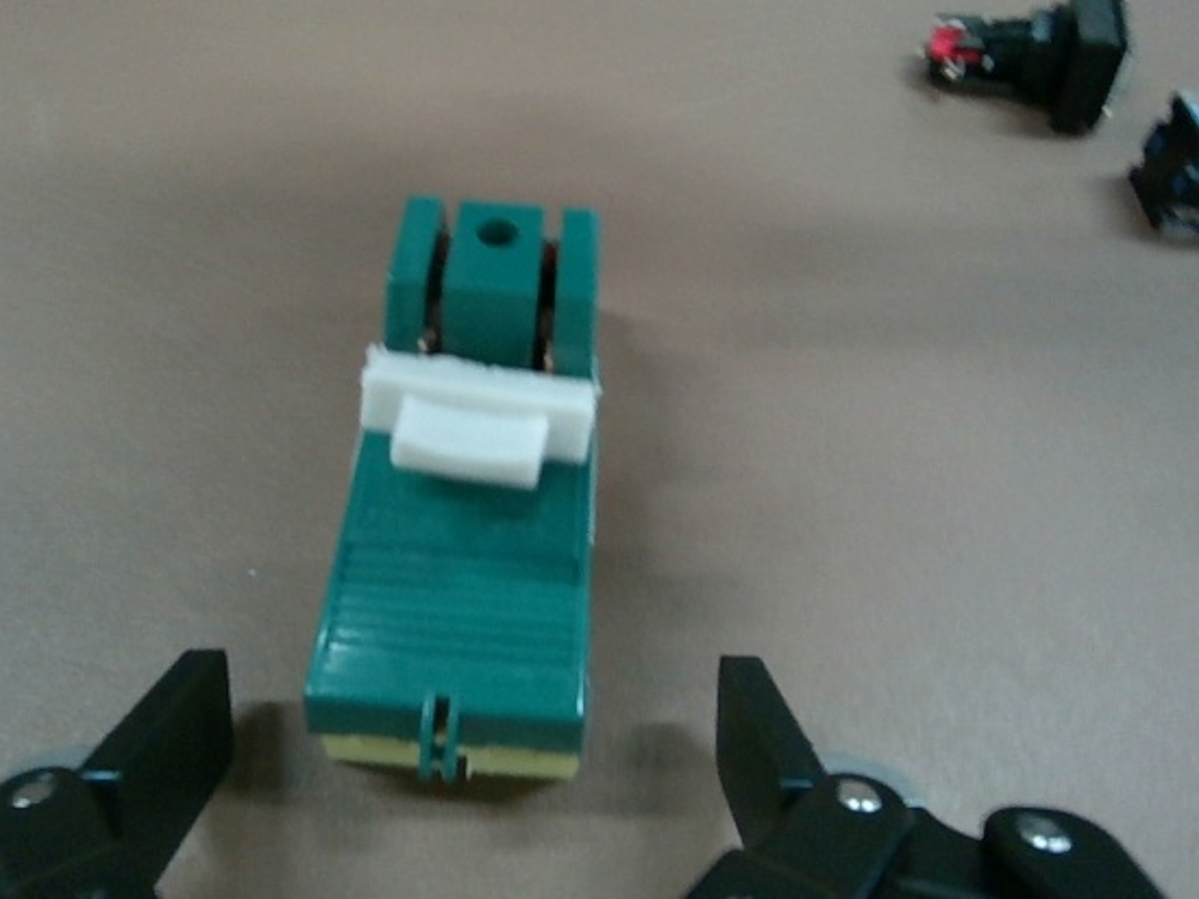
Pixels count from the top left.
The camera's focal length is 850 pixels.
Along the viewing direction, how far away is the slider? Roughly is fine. 14cm
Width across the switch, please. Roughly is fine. 4cm
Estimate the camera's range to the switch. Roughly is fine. 15cm
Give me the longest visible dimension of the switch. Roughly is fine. 11cm
